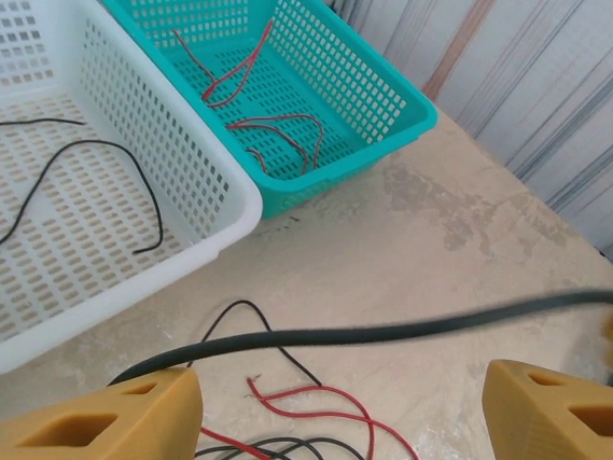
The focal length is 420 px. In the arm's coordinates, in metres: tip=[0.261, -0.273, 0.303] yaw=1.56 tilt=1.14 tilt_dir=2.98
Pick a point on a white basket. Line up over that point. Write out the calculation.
White basket: at (67, 270)
Where the gripper would land: below the picture
Gap right in the picture ≈ -0.156 m
Gap up in the picture ≈ 0.159 m
Picture right, in the arm's axes = (cos(yaw), sin(yaw)) = (cos(1.56), sin(1.56)) = (0.011, 1.000)
Picture up, in the arm's axes = (-sin(yaw), cos(yaw)) = (-1.000, 0.011)
Move = gap right · picture right + gap up · picture up = -0.156 · (0.011, 1.000) + 0.159 · (-1.000, 0.011) = (-0.161, -0.154) m
Goal = tip + move = (0.261, -0.273) + (-0.161, -0.154) = (0.100, -0.427) m
Distance to move = √((-0.161)² + (-0.154)²) = 0.223 m
Lined up to begin with (within 0.02 m)? 0.223 ≥ 0.02, so no
